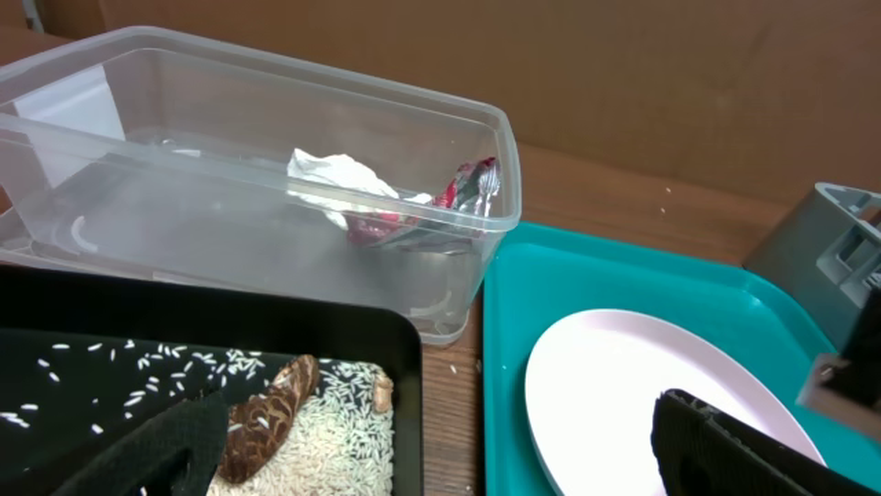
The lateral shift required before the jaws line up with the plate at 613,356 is 0.12m to the right.
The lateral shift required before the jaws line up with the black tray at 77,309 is 0.20m to the left.
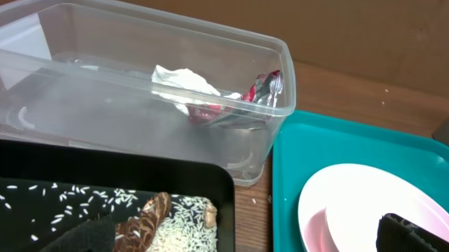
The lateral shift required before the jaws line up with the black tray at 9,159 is 0.21m to the left.
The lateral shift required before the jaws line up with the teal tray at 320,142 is 0.10m to the right.
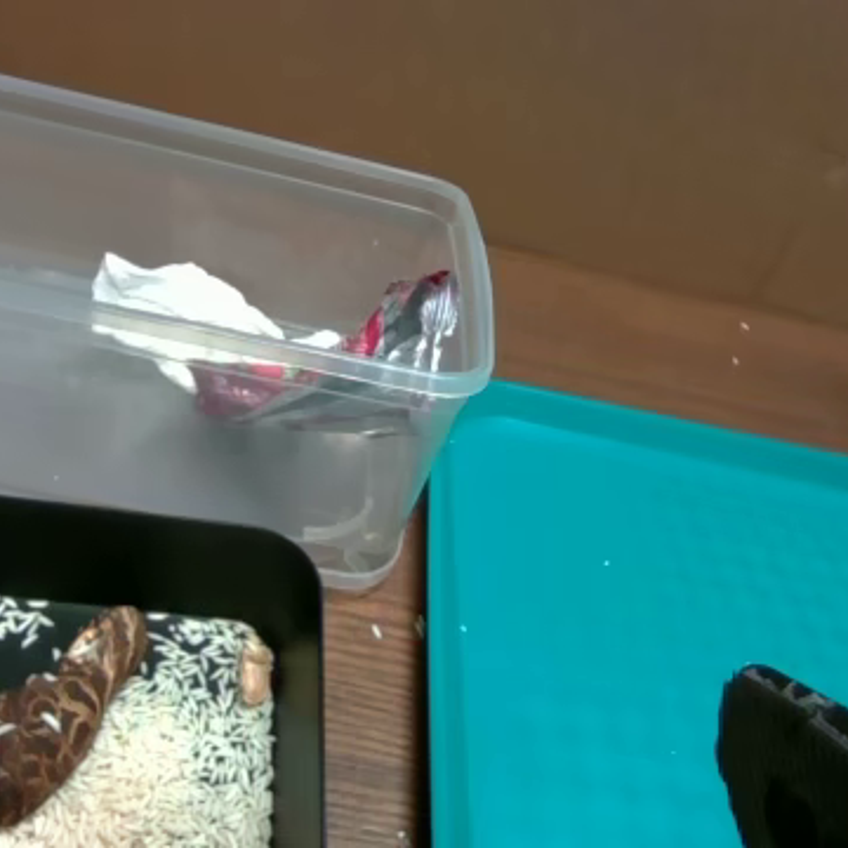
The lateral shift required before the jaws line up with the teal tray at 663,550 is 0.15m to the right.
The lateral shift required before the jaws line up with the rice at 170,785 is 0.05m to the left.
